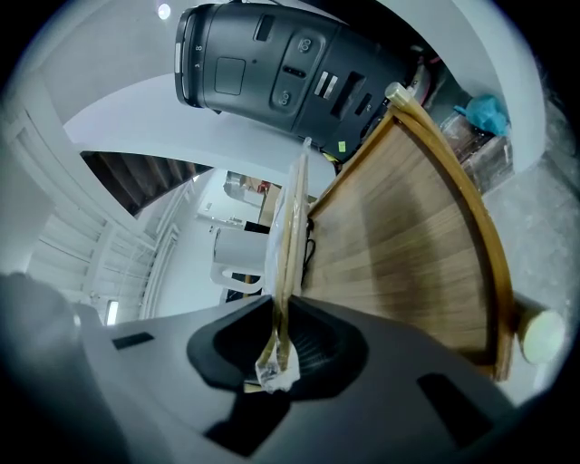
### Is the spot at pixel (x=182, y=230) further back in the scene than the spot at pixel (x=159, y=217)? True or false?
true

### Is the spot at pixel (x=204, y=257) further back in the scene than the spot at pixel (x=403, y=215)? True or false?
true

### Is the spot at pixel (x=353, y=140) further back in the scene than the spot at pixel (x=178, y=225)? True or false?
false

### What is the depth value of the spot at pixel (x=343, y=268) in m? Roughly is fine.
0.2 m

### Measure the spot at pixel (x=353, y=140) to the spot at pixel (x=159, y=217), straight line. Report lengths in m. Roughly is fine.
3.5 m

### I'd like to know the distance between the spot at pixel (x=182, y=230) and the spot at pixel (x=343, y=268). Report lengths in m. Roughly is fine.
4.0 m

### need distance the spot at pixel (x=178, y=225) to the spot at pixel (x=204, y=257)
Report lengths in m. Roughly is fine.
1.2 m

